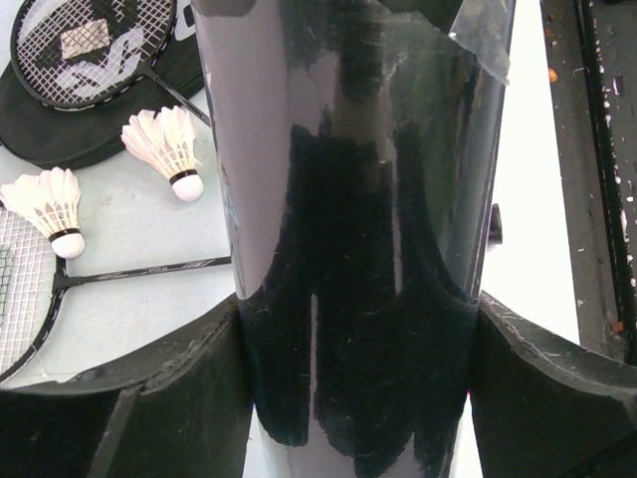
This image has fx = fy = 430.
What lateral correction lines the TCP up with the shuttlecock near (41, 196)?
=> 304 mm left
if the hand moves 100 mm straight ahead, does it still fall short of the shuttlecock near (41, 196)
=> yes
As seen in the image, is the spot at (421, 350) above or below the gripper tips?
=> below
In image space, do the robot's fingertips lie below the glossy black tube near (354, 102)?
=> yes
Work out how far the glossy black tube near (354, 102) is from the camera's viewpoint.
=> 69 mm
